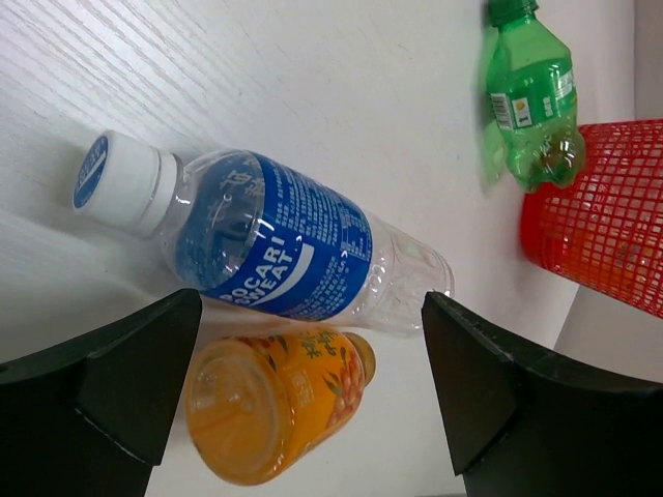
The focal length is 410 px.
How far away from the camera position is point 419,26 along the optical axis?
0.256 meters

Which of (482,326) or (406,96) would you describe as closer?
(482,326)

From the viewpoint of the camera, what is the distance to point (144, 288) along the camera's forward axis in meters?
0.178

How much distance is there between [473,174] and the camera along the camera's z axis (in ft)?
1.178

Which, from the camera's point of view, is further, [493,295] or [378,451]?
[493,295]

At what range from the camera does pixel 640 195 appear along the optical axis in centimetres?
38.7

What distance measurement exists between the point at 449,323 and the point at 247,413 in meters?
0.093

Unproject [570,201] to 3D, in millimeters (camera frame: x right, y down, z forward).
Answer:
(264, -55, 432)

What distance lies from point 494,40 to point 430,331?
11.36 inches

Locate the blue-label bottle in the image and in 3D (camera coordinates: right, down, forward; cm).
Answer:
[274,249], at (-1.7, -0.1, 13.8)

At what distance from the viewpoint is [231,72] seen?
179 mm

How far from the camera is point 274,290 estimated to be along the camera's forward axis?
148 millimetres

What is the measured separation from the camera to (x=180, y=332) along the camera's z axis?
0.433 ft

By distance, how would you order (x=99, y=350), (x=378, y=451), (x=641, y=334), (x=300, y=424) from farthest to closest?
1. (x=641, y=334)
2. (x=378, y=451)
3. (x=300, y=424)
4. (x=99, y=350)

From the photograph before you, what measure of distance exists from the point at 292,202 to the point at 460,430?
0.287ft

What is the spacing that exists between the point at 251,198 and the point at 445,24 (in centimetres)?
22.3

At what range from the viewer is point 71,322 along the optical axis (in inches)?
6.34

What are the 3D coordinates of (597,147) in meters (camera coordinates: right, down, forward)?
(0.291, -0.111, 0.427)
